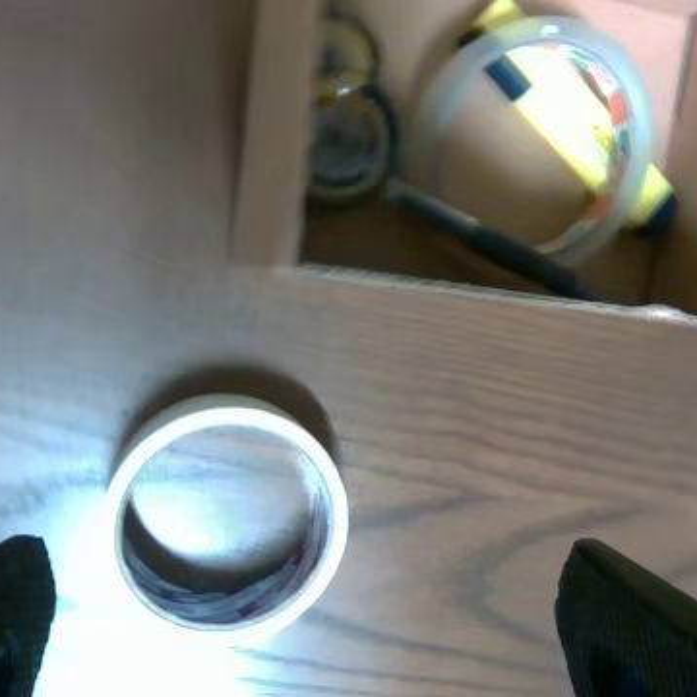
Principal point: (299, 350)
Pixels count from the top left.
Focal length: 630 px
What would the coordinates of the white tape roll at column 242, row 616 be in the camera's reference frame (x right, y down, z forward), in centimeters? (-2.2, 10.2, 24.0)
